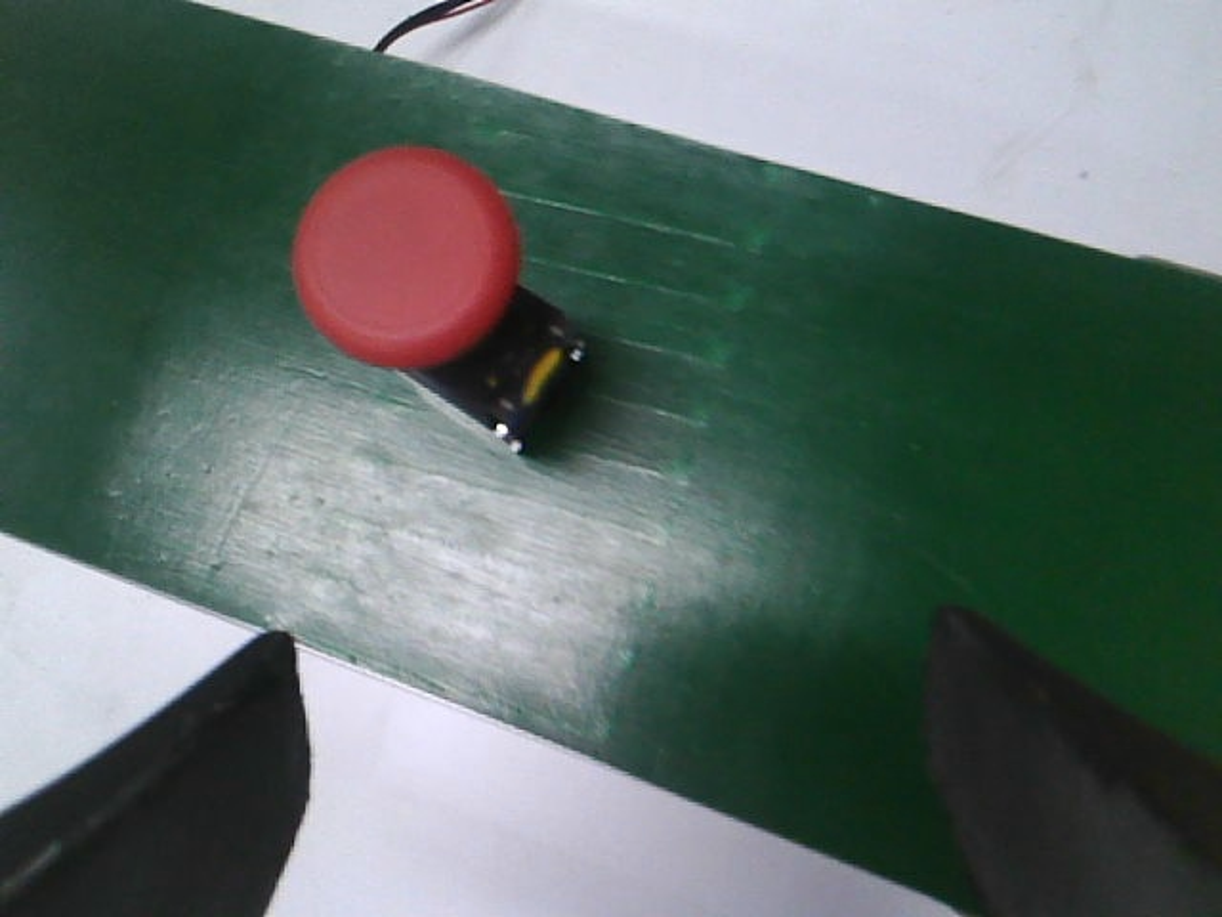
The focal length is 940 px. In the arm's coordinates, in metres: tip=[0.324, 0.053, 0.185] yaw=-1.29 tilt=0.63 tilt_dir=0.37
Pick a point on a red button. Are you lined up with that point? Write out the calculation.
Red button: pixel (405, 249)
Where the gripper would land, going straight down: (657, 695)
Gap right in the picture ≈ -0.033 m
Gap up in the picture ≈ 0.067 m
Picture right, in the arm's axes = (cos(yaw), sin(yaw)) = (cos(-1.29), sin(-1.29)) = (0.277, -0.961)
Picture up, in the arm's axes = (-sin(yaw), cos(yaw)) = (0.961, 0.277)
Move = gap right × picture right + gap up × picture up = -0.033 × (0.277, -0.961) + 0.067 × (0.961, 0.277) = (0.055, 0.050) m
Goal = tip + move = (0.324, 0.053) + (0.055, 0.050) = (0.379, 0.103) m
Length of the move = √(0.055² + 0.050²) = 0.074 m
Lined up (within 0.02 m)? 0.074 ≥ 0.02, so no
